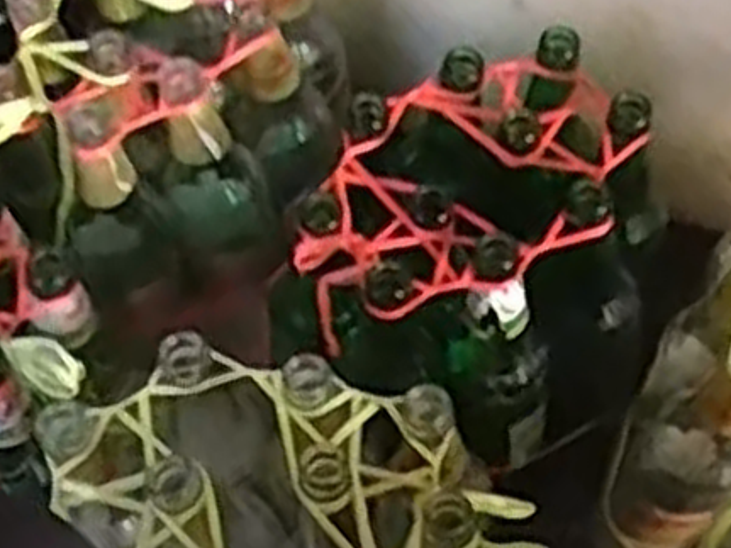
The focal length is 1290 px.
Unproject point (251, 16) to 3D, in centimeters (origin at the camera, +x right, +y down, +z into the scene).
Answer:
(-7.1, -16.3, 82.4)

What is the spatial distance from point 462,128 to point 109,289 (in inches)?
11.09

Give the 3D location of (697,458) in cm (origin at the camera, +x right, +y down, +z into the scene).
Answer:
(20.3, 11.3, 77.9)

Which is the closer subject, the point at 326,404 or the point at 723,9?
the point at 326,404

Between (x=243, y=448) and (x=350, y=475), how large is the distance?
0.144 metres

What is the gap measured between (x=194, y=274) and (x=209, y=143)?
12.9cm

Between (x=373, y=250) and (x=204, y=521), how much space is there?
0.181 m

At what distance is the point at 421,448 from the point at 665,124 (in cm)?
36.0

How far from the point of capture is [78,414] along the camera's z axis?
69.1 centimetres

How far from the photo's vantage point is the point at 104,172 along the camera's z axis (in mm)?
791

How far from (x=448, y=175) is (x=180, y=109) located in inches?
7.08

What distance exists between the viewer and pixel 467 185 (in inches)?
33.72

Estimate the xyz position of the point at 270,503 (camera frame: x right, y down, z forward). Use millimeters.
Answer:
(-55, 135, 774)

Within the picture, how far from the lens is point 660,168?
93.3cm

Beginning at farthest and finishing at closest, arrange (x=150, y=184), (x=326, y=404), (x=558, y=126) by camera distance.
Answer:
(x=150, y=184)
(x=558, y=126)
(x=326, y=404)

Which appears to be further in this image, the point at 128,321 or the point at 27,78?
the point at 128,321

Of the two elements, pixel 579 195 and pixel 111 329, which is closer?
pixel 579 195

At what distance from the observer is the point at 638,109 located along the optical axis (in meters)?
0.752

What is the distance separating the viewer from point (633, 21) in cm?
86.2

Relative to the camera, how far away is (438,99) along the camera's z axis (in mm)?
791

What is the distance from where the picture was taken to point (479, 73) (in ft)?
2.570

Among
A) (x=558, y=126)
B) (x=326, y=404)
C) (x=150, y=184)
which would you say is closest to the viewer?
(x=326, y=404)

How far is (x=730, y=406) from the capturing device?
70.2 cm
